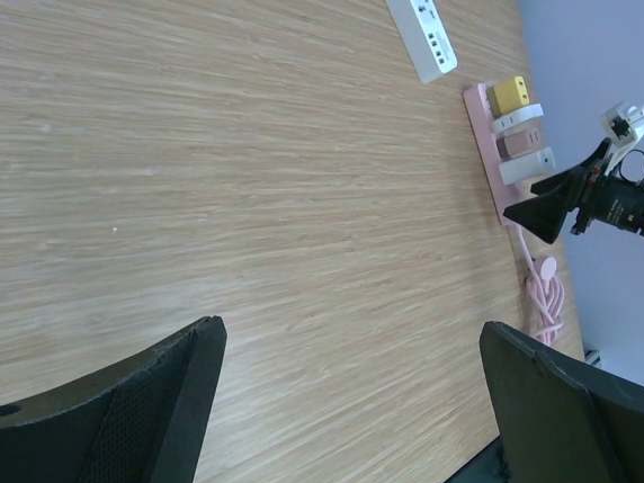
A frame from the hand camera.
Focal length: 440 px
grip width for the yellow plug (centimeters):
4.9
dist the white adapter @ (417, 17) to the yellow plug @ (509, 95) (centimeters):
16.5
